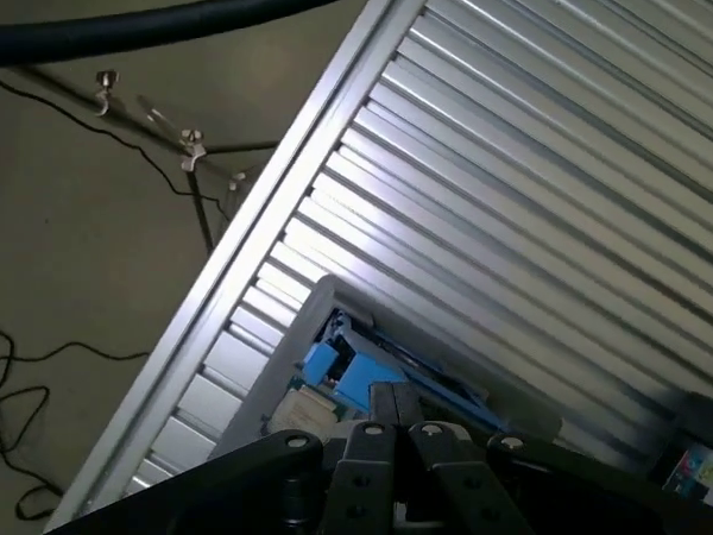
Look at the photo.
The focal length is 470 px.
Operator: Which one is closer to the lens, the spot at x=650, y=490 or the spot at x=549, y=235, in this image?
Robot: spot at x=650, y=490
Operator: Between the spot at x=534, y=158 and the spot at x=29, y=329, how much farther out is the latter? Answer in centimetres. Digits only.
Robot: 86.6
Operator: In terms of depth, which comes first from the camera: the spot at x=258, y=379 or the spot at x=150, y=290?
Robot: spot at x=258, y=379
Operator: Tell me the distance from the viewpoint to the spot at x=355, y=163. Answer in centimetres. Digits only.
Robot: 35.6
